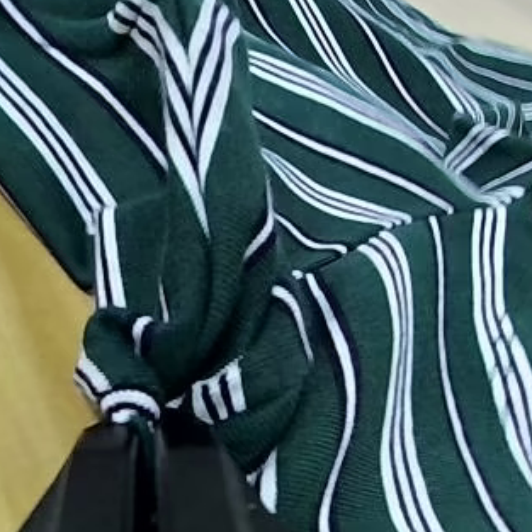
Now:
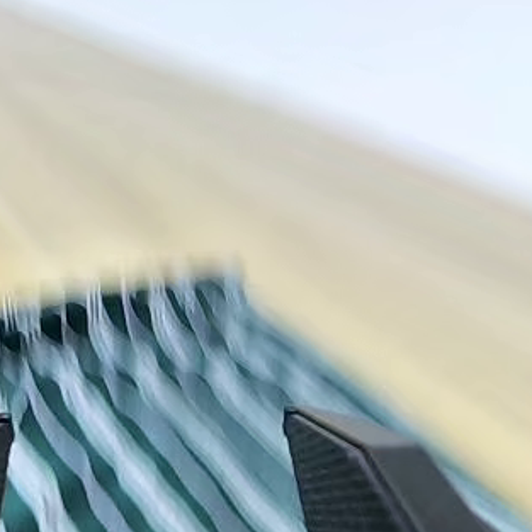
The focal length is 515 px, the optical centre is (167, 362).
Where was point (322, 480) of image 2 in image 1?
on the gripper
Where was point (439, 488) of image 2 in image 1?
on the gripper
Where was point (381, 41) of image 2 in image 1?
out of view
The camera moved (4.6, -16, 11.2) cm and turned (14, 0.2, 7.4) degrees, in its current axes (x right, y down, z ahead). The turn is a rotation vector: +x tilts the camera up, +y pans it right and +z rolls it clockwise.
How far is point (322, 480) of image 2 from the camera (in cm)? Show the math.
Same point in image 1: it moves with the camera, so can't triangulate
Depth by eye ~ 8.2 cm
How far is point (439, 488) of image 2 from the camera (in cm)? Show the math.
Same point in image 1: it moves with the camera, so can't triangulate
Depth by eye ~ 6.5 cm
